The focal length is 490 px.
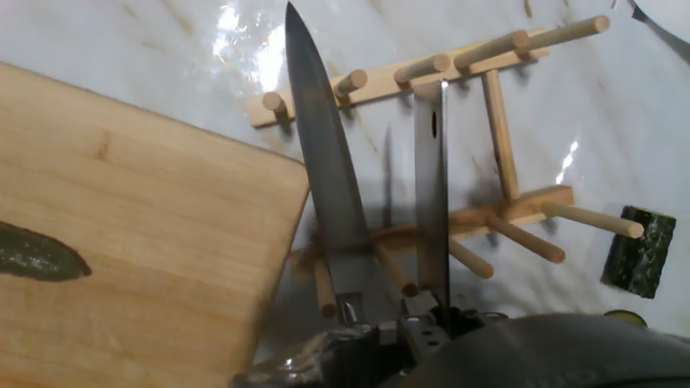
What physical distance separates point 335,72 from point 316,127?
53mm

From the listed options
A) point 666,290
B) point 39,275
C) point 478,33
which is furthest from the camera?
point 666,290

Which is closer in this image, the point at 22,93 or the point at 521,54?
the point at 22,93

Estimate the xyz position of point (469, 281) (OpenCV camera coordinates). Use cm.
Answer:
(9.0, 6.5, 37.6)

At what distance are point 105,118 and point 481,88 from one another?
0.26 m

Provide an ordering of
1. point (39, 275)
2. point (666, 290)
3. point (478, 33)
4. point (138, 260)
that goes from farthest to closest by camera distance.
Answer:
point (666, 290) > point (478, 33) > point (138, 260) > point (39, 275)

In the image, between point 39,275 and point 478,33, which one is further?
point 478,33

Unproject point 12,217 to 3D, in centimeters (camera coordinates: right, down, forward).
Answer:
(-21.7, 1.3, 31.2)

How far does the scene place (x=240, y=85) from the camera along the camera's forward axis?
33.6cm

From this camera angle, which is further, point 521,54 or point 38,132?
point 521,54

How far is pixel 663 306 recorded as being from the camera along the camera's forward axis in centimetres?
40.1

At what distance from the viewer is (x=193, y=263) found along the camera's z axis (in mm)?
330

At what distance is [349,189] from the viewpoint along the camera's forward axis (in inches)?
12.91

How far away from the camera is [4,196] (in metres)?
0.31

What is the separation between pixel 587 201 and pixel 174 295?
0.31 meters

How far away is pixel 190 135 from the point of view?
318 millimetres

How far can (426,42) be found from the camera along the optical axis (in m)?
0.35

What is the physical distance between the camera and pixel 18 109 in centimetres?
30.3

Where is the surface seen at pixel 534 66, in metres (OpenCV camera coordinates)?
(0.134, -0.096, 0.360)

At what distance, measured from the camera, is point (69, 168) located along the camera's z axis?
31.2cm

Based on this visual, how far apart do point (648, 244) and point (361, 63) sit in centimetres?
24.6

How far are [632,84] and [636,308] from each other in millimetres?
179

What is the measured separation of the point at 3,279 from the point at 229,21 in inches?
8.83
